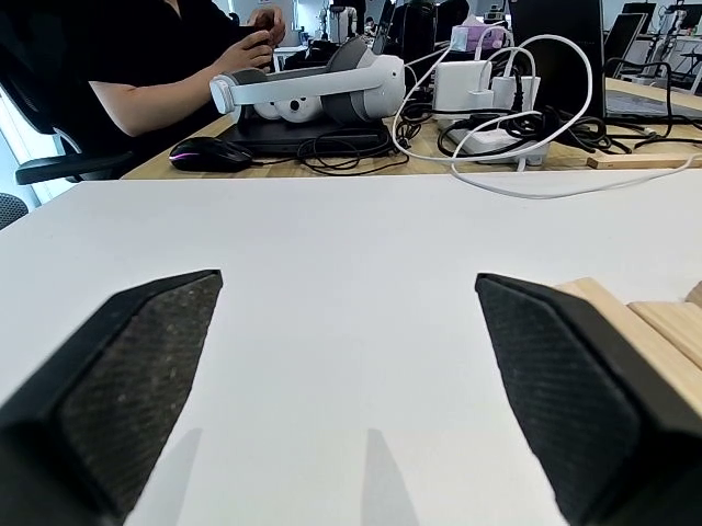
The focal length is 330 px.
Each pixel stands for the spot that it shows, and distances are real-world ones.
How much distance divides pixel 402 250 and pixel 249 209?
0.17 m

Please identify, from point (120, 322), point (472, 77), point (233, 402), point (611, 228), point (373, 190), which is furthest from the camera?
point (472, 77)

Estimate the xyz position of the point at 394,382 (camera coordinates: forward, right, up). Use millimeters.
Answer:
(169, 23, -57)

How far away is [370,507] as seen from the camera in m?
0.12

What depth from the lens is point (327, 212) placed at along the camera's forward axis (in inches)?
13.20

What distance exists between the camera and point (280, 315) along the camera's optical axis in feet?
0.70

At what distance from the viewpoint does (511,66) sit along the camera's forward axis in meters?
0.47

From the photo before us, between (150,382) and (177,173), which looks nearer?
(150,382)

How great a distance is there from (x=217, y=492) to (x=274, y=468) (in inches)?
0.90

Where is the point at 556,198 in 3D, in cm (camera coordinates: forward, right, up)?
(33.8, 21.1, 7.5)

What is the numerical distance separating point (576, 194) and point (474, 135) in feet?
0.55

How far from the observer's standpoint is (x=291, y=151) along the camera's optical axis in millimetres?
491

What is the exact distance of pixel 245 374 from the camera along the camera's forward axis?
17.7 cm

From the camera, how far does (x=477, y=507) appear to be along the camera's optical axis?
4.86 inches

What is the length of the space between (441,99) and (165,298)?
540mm

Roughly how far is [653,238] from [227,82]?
57.6 cm

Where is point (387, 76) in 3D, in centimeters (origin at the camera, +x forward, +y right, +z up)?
(47.7, 5.6, 28.1)

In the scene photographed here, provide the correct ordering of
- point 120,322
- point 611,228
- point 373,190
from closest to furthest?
point 120,322 < point 611,228 < point 373,190

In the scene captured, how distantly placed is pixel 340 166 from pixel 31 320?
36.1 cm

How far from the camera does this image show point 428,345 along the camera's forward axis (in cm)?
18.8

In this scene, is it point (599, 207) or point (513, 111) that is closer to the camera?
point (599, 207)

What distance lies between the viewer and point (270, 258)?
27.1 centimetres

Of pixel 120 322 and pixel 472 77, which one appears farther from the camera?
pixel 472 77
